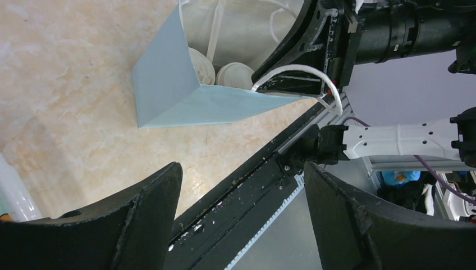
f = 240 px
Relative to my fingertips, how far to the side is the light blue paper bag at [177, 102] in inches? left 2.9 inches
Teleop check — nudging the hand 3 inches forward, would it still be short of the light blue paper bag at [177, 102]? yes
